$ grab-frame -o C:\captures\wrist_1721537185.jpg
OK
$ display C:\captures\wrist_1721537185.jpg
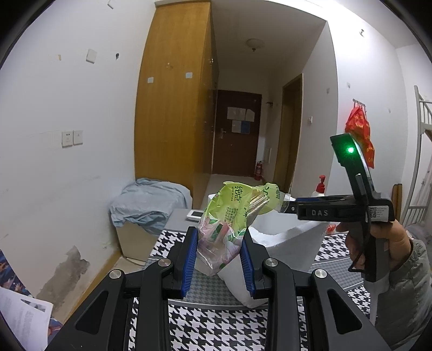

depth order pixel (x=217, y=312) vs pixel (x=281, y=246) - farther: pixel (x=217, y=312)
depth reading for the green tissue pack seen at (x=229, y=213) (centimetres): 12.0
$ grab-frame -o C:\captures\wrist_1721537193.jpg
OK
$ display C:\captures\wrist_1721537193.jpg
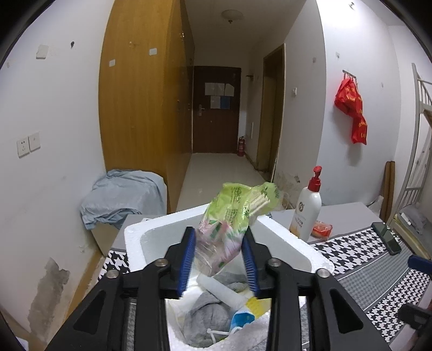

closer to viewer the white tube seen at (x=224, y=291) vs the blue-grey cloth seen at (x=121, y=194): white tube
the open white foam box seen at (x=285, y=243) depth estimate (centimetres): 16.8
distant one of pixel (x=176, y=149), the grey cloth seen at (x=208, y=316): pixel (x=176, y=149)
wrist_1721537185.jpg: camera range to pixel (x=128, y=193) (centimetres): 124.9
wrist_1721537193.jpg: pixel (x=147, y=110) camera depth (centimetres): 108.3
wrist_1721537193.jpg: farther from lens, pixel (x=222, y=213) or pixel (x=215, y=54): pixel (x=215, y=54)
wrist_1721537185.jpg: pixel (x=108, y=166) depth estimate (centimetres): 104.6
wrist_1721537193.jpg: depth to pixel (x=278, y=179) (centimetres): 207.0
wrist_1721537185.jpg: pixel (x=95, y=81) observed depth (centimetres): 67.1
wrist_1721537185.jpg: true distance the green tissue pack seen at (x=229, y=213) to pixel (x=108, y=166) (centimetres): 125.0
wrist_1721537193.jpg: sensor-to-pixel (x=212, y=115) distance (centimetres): 349.2
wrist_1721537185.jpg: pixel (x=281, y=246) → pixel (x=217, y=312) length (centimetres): 17.0
